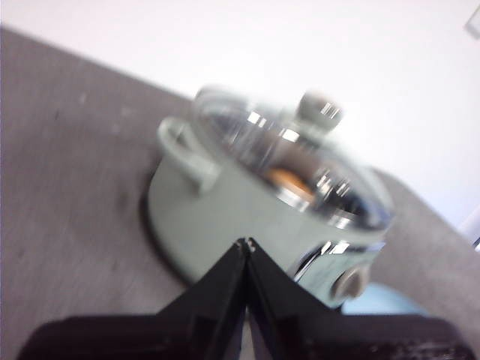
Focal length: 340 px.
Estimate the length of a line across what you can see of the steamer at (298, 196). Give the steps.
Physical size ≈ 25.2 cm
Edges: (156, 171), (390, 213)
Size in pixels = √((390 − 156)² + (213 − 171)²) = 238 px
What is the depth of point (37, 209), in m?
0.313
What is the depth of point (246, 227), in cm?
27.0
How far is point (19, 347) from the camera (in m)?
0.215
